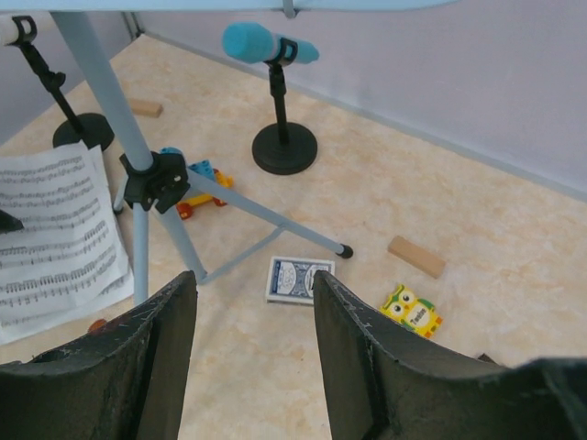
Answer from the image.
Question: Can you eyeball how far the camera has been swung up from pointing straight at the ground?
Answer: 32°.

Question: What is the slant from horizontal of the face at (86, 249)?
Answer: 7°.

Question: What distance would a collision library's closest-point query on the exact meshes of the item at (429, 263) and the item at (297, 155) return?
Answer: 18.6 centimeters.

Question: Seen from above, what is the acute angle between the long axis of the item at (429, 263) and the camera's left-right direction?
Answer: 36°.

